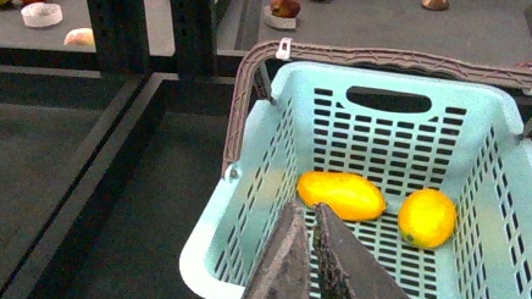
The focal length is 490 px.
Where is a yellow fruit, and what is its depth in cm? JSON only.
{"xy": [356, 199], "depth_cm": 63.4}
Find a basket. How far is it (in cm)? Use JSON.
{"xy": [499, 289], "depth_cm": 43.5}
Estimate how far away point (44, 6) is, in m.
1.299
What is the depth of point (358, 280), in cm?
7.5
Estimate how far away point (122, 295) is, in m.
0.561
